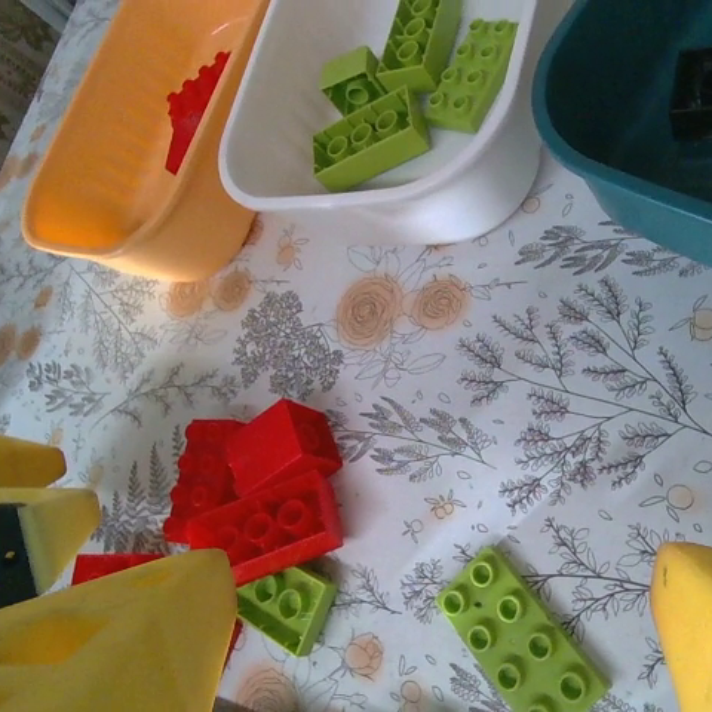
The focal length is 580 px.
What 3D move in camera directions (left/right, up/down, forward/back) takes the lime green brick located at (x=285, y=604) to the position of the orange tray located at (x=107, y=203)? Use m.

left: 0.173, up: 0.222 and forward: 0.163

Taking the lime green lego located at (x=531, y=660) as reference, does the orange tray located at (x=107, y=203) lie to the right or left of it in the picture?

left

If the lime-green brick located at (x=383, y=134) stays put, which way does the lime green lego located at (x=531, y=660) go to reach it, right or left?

left

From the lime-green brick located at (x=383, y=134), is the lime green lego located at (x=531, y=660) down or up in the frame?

down

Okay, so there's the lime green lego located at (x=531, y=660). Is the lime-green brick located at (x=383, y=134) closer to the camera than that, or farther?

farther

